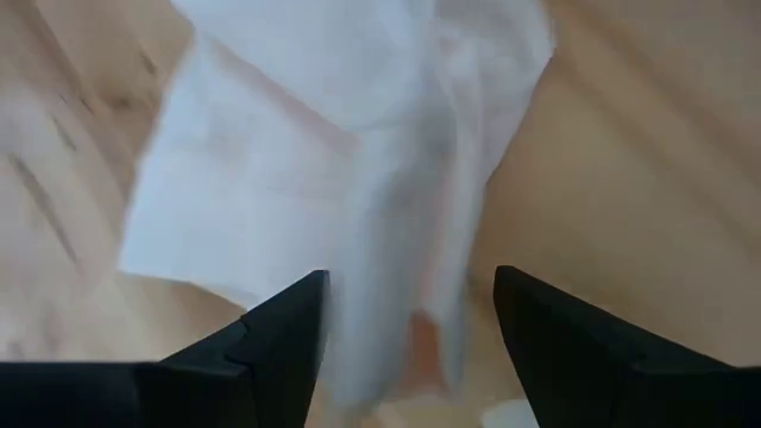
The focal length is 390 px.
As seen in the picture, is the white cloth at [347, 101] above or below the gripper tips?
The white cloth at [347, 101] appears above the gripper tips in the picture.

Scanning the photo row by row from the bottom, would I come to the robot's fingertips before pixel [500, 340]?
No.

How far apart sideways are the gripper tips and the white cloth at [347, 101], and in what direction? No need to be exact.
My estimate is 23 mm to the left.

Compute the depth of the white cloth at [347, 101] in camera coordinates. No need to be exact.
Depth: 140 mm.

